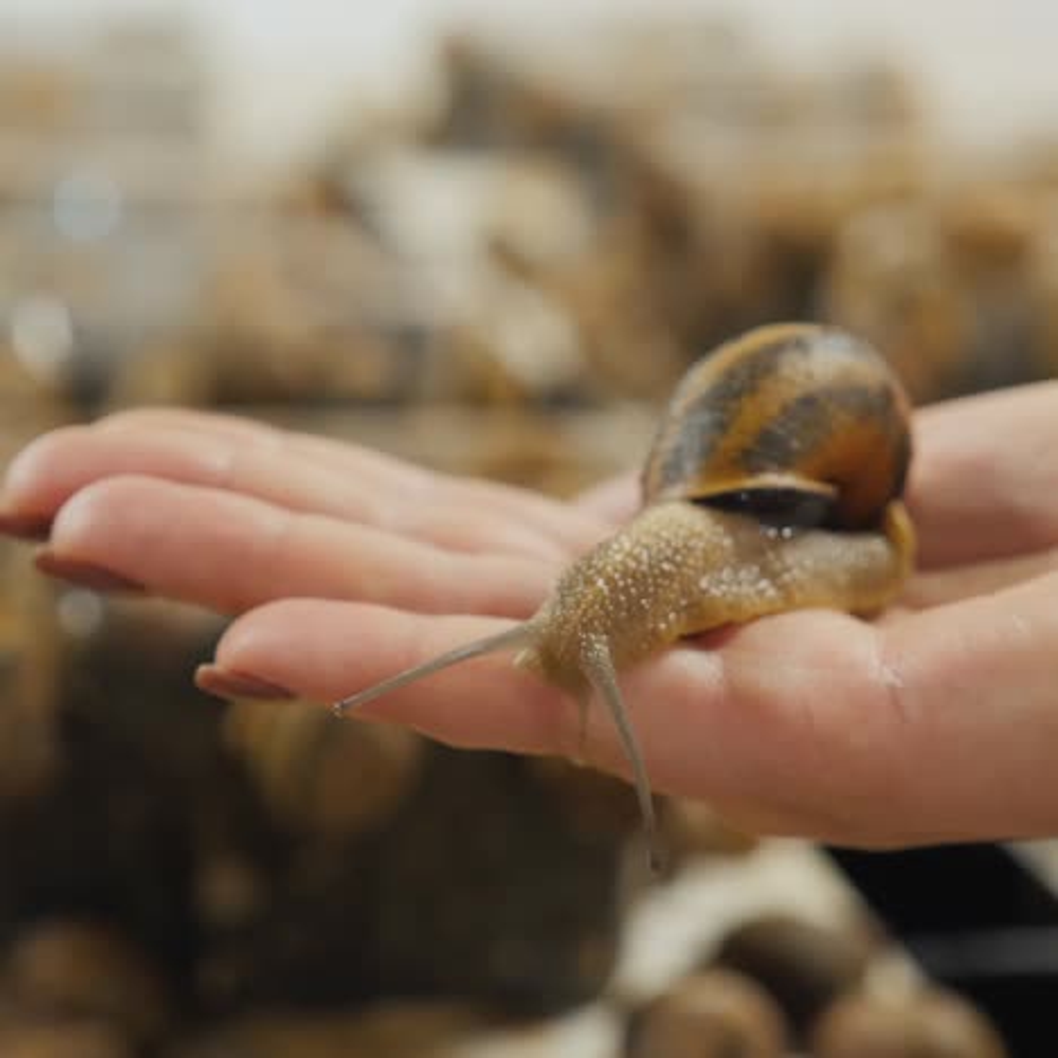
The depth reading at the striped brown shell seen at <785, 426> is 25.4 cm.
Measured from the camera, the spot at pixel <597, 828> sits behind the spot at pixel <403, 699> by 10.0 cm.
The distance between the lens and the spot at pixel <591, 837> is 31.4 cm.
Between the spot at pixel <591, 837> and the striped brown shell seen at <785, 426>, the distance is 8.3 cm.
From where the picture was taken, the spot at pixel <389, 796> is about 30.5 cm away.
